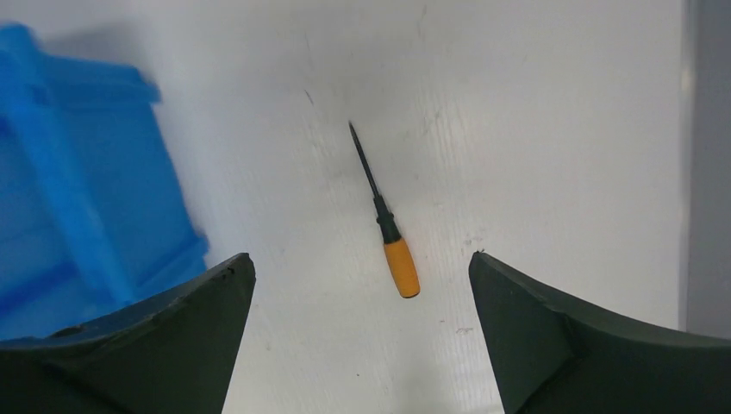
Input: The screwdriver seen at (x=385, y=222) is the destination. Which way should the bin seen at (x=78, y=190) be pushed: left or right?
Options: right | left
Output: right
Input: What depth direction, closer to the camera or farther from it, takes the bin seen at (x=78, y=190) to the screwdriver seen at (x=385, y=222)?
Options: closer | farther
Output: farther
